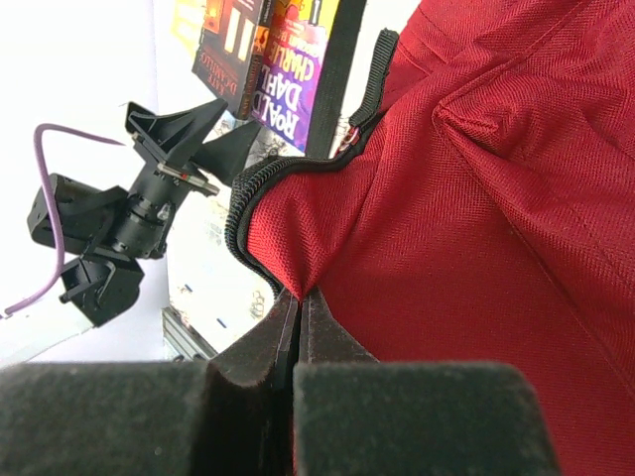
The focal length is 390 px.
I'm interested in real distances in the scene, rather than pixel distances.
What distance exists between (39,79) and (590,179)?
2.619 ft

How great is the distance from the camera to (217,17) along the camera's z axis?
40.3cm

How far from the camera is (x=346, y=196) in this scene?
159 mm

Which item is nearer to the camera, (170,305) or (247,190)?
(247,190)

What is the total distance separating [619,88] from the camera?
0.150 metres

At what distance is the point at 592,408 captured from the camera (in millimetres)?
157

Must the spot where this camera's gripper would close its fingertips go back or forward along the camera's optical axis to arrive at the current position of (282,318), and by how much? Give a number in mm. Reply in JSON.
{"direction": "back", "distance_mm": 45}

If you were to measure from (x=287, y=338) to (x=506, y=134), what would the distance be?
13.1 cm

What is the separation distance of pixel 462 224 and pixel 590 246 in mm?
48

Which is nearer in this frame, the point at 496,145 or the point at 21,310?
the point at 496,145

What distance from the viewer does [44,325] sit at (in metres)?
0.410

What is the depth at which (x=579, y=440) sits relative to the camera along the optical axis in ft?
0.520

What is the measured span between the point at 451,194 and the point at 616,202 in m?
0.061

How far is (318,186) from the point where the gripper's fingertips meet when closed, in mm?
41

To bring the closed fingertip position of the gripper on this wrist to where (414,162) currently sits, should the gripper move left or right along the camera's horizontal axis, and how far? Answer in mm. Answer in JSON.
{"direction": "right", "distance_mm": 46}

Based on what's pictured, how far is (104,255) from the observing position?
0.420m

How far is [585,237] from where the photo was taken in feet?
0.483

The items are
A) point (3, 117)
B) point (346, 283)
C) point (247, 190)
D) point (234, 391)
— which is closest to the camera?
point (234, 391)

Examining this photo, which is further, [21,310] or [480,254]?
[21,310]

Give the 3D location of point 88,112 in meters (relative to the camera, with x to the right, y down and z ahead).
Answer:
(-0.421, -0.233, 0.698)

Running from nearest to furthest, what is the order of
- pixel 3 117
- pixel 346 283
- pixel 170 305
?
pixel 346 283
pixel 3 117
pixel 170 305

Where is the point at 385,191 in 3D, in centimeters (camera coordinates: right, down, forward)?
(2.7, -2.1, 16.3)

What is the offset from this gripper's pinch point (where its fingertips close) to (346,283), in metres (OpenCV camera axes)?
(0.017, -0.002, 0.014)

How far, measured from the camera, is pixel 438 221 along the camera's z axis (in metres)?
0.169

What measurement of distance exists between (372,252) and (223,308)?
19.57 inches

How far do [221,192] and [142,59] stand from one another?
0.375 metres

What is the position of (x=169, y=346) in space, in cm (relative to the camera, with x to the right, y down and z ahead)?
(-34.7, 24.2, 88.7)
